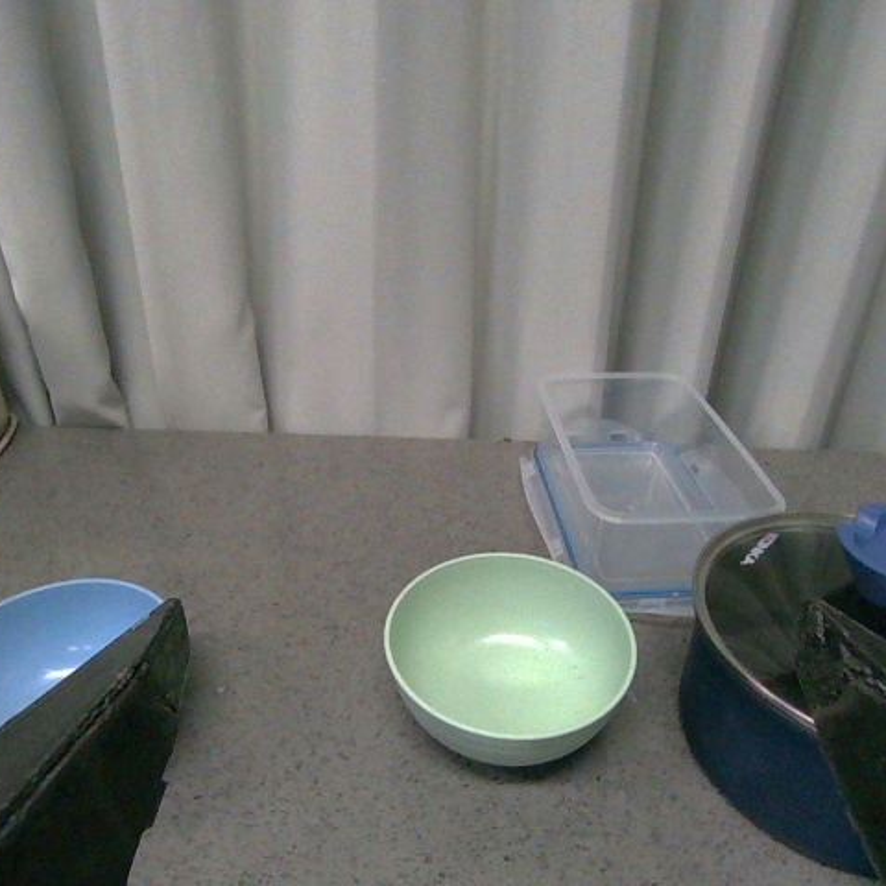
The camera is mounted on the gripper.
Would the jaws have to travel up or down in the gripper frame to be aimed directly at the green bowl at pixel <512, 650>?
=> It's down in the gripper's frame.
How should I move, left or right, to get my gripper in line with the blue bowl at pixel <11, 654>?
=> Left, that's it.
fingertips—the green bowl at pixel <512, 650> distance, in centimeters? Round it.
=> It's 36 cm.
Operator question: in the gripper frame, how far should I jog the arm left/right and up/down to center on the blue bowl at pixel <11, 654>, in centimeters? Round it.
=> Shift 24 cm to the left and 24 cm down.
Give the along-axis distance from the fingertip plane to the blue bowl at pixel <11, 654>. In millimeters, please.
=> Around 229 mm to go.
